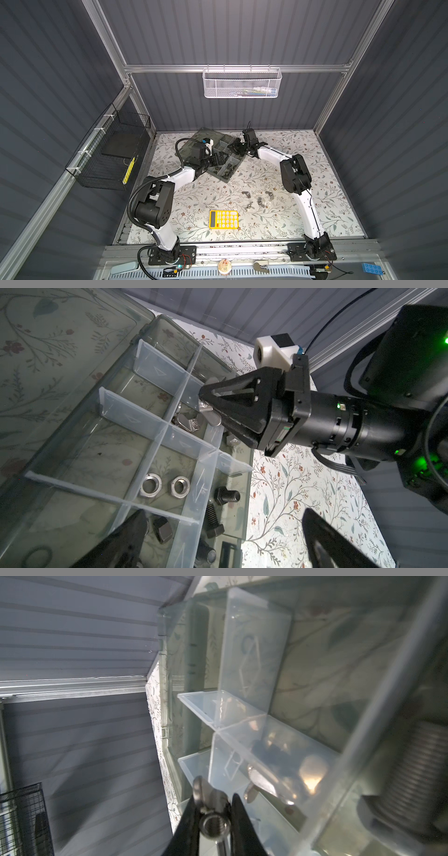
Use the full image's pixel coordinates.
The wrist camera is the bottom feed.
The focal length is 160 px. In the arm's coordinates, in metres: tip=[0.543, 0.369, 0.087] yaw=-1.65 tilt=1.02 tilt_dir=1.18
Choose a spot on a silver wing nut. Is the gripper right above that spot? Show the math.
Silver wing nut: pixel (213, 827)
Going straight down, the gripper lands at: (282, 767)
Gap right in the picture ≈ 0.015 m (measured in the arm's xy plane; from this camera angle, the point appears left of the landing spot)
Gap up in the picture ≈ 0.001 m
Picture right, in the arm's axes = (cos(yaw), sin(yaw)) = (cos(-1.65), sin(-1.65)) = (-0.079, -0.997)
Picture up, in the arm's axes = (-sin(yaw), cos(yaw)) = (0.997, -0.079)
Move = gap right * picture right + gap up * picture up = 0.015 * (-0.079, -0.997) + 0.001 * (0.997, -0.079) = (0.000, -0.015) m
Target = tip + move = (0.543, 0.369) + (0.000, -0.015) = (0.543, 0.354) m
Length of the move = sqrt(0.000^2 + (-0.015)^2) = 0.015 m
Lined up (within 0.02 m)? 0.015 < 0.02, so yes
